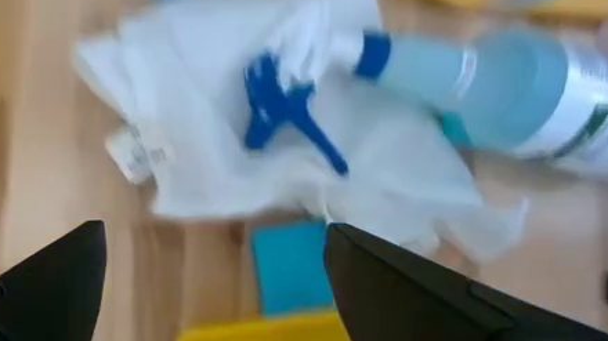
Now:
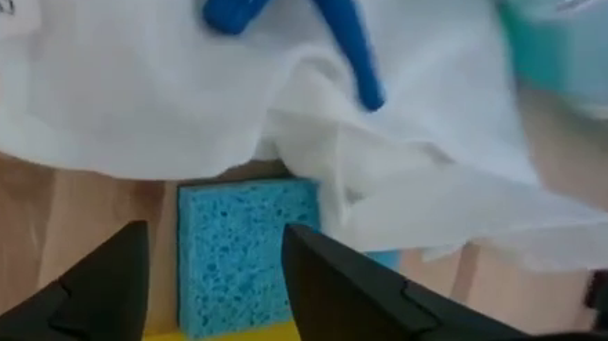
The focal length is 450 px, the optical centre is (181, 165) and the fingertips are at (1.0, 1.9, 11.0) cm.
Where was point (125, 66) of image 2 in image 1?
[212, 172]
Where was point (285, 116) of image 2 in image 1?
[295, 184]
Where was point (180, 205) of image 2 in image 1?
[253, 241]
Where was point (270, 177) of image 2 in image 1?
[301, 218]
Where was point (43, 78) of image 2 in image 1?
[179, 181]
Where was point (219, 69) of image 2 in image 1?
[254, 167]
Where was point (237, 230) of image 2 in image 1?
[287, 252]
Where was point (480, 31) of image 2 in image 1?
[412, 122]
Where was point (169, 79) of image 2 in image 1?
[231, 174]
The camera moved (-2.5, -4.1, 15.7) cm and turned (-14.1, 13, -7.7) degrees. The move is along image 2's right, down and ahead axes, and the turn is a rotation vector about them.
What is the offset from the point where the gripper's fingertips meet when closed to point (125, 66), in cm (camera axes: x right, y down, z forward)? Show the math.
In image 1: (212, 172)
Lens distortion: small, but there's too little parallax to triangulate reliably
Depth by eye ≈ 11.3 cm
Right of the camera = (x - centre x) × depth / focal length = (125 - 181) × 11.3 / 450 = -1.4 cm
Down from the camera = (y - centre y) × depth / focal length = (66 - 165) × 11.3 / 450 = -2.5 cm
Offset = (right, down, depth) - fingertips = (-1.4, -2.5, 11.3) - (1.0, 1.9, 11.0) = (-2.4, -4.4, 0.3) cm
Is that point where the fingertips would close? no
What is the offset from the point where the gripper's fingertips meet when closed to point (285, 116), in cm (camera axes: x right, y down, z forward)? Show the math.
In image 1: (295, 184)
Lens distortion: small
With the camera's turn undone = (295, 184) rotated by (14.1, -13, 7.7) degrees = (195, 81)
Disparity in x = 195 - 285 = -90 px
Pixels from centre = 195 - 181 = 14 px
Depth = (focal length × move right - pixels from centre × move ahead) / disparity = (450 × (-2.5) - 14 × 15.7) / (-90) = (-1125 - 219.8) / (-90) = -1344.8 / (-90) = 14.9 cm
Right of the camera = (x - centre x) × depth / focal length = (285 - 181) × 14.9 / 450 = 3.4 cm
Down from the camera = (y - centre y) × depth / focal length = (116 - 165) × 14.9 / 450 = -1.6 cm
Offset = (right, down, depth) - fingertips = (3.4, -1.6, 14.9) - (1.0, 1.9, 11.0) = (2.4, -3.5, 3.9) cm
Is that point where the fingertips would close? no
